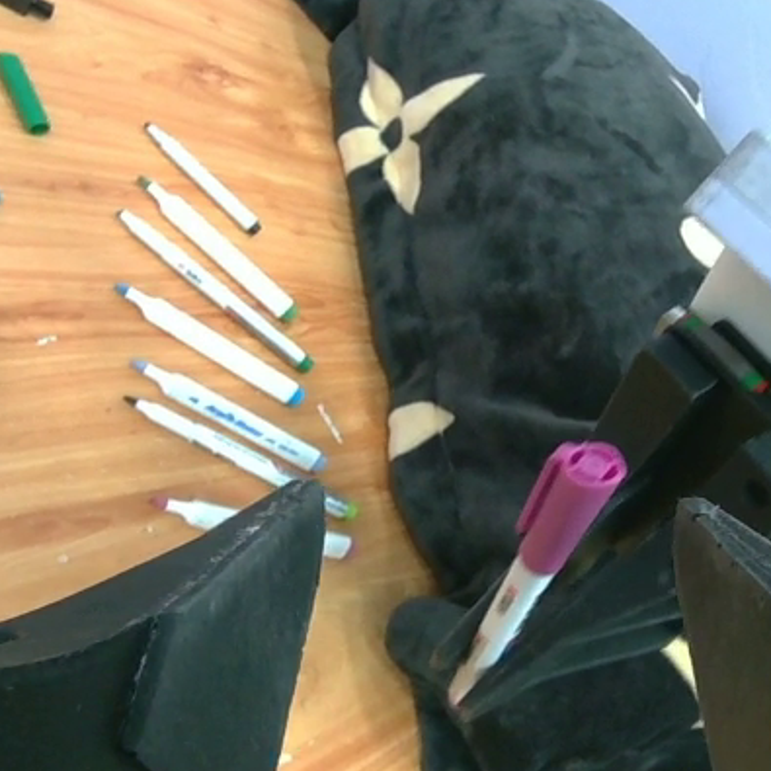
[INFO] the purple pen cap located at (x=580, y=475) z-depth: 0.155 m
[INFO] the purple pen cap located at (x=580, y=475) width, estimated: 0.014 m
